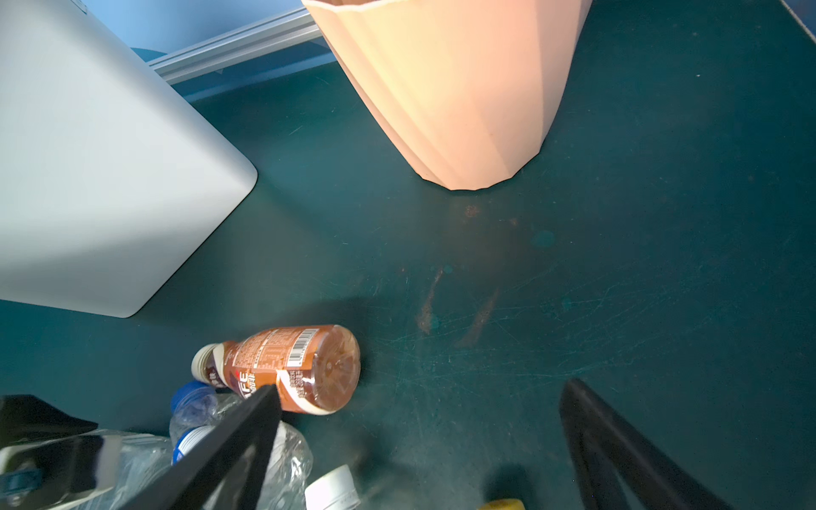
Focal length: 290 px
Prompt: Which side of centre would the blue cap near [194, 386] appear on in a copy of this photo wrongly mirrored left-to-right once, right or left?
Response: right

Prompt: If the brown bottle near [307, 360] switched sides relative to the gripper, would it end up on the camera's left?
Response: no

